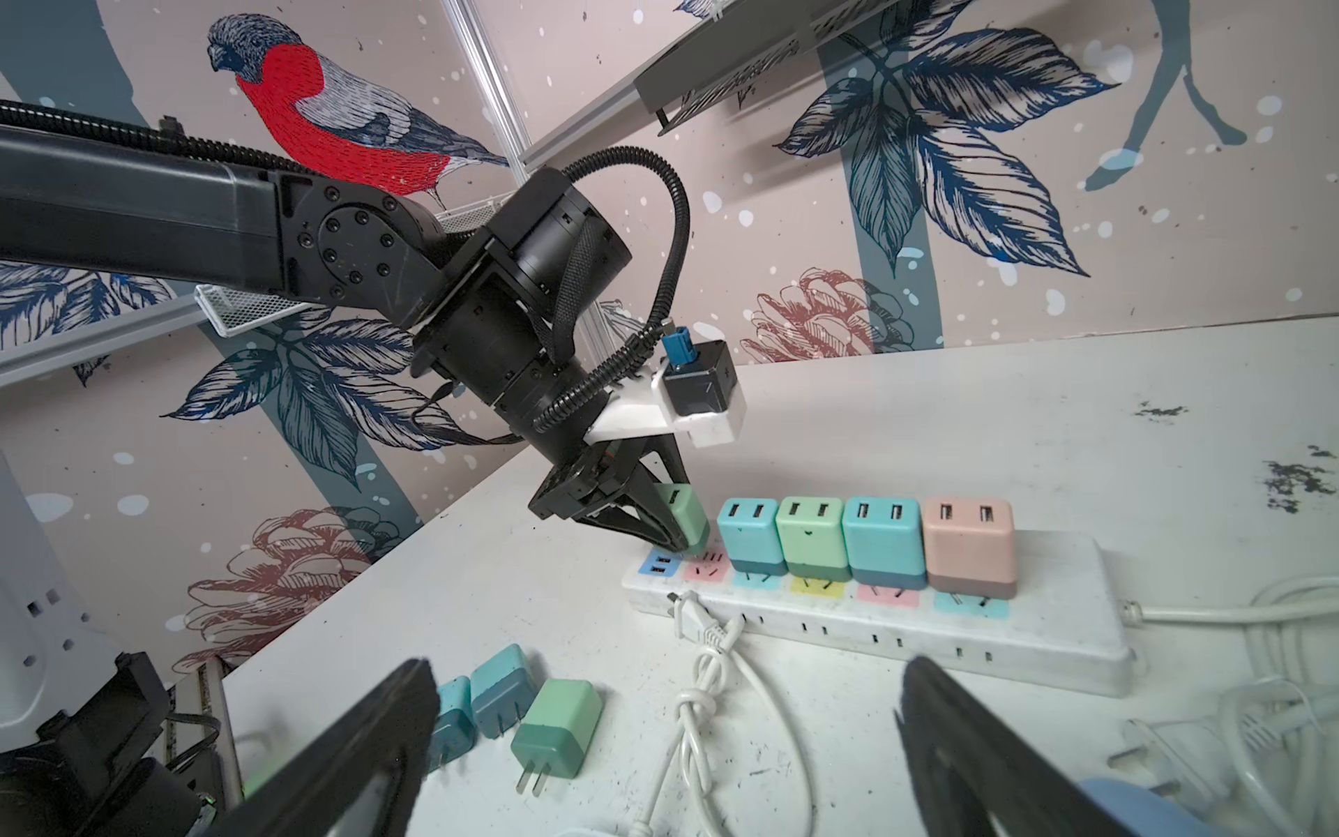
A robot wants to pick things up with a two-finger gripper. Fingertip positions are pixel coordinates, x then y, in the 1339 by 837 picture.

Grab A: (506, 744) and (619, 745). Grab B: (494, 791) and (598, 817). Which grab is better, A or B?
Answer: A

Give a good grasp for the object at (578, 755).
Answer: [[524, 810], [594, 677]]

